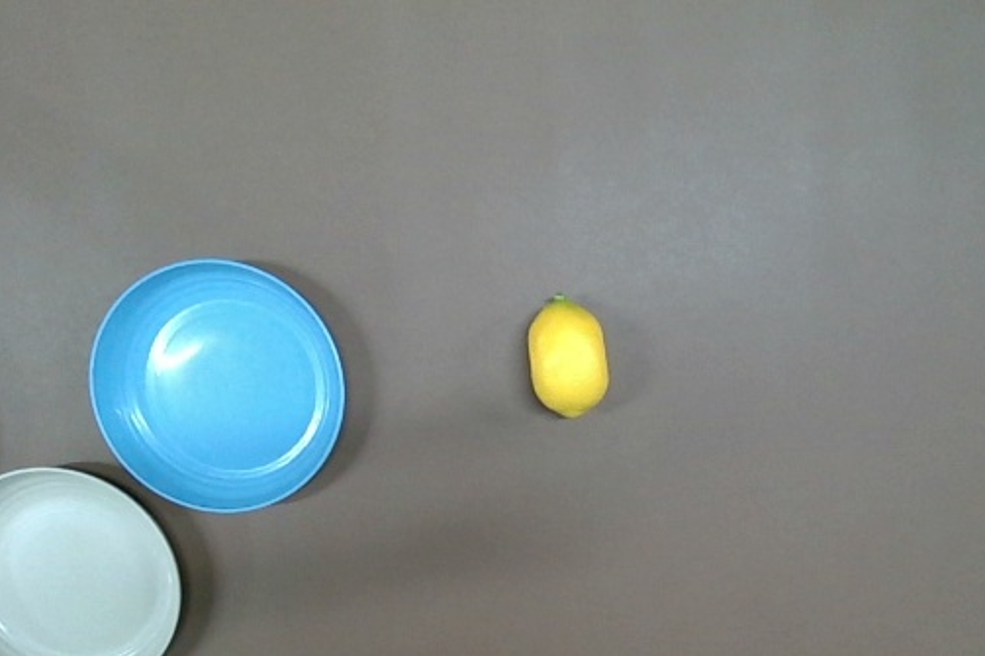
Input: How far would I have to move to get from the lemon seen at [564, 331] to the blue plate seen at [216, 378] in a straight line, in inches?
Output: Best guess: 11.2 inches.
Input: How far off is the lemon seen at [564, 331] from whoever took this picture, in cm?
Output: It's 55.5 centimetres away.
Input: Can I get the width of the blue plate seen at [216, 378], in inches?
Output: 7.8 inches or so.
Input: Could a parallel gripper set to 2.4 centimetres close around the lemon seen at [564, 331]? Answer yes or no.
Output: no
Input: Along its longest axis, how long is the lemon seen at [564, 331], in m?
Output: I'd put the lemon seen at [564, 331] at 0.093 metres.
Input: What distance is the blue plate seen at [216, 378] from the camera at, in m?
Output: It's 0.605 metres away.
